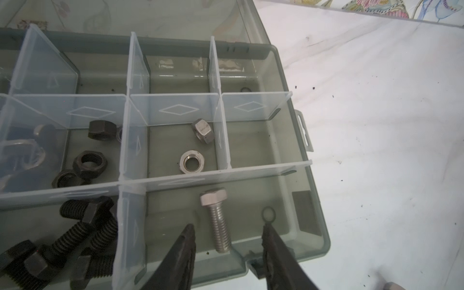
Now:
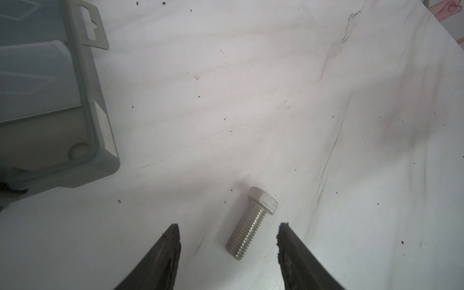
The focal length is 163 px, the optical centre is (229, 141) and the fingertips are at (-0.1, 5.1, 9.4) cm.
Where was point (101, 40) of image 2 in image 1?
[310, 145]
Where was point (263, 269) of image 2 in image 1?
out of view
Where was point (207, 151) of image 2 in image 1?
[349, 233]
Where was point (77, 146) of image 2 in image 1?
[266, 209]
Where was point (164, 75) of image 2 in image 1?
[316, 156]
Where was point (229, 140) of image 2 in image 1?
[366, 227]
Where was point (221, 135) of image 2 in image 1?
[360, 221]
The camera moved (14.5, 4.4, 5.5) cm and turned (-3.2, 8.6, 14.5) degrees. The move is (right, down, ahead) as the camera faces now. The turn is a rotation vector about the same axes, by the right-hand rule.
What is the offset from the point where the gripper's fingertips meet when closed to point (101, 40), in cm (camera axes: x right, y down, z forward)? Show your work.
Same point in image 1: (310, 145)
Lens distortion: small
With the camera's turn undone = (310, 145) rotated by (3.2, -8.6, -14.5) degrees = (279, 120)
Parallax in x = 279 - 101 = 178 px
Pixels from centre = 279 - 229 = 50 px
Depth = (focal length * move right - pixels from centre * move ahead) / parallax = (163 * 14.5 - 50 * 5.5) / 178 = (2363.5 - 275) / 178 = 2088.5 / 178 = 11.7 cm
Right of the camera ~ -9.2 cm
Down from the camera ~ -6.7 cm
From the fingertips = (right, down, depth) - fingertips = (-9.2, -6.7, 11.7) - (-0.1, 5.1, 9.4) = (-9.1, -11.8, 2.3) cm
Between the fingers? no
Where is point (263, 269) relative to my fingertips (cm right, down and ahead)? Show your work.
Same point in image 1: out of view, so can't triangulate
Depth ~ 13.1 cm
Right of the camera ~ 2.7 cm
Down from the camera ~ 9.7 cm
From the fingertips = (right, down, depth) - fingertips = (2.7, 9.7, 13.1) - (-0.1, 5.1, 9.4) = (2.8, 4.6, 3.7) cm
Between the fingers? no
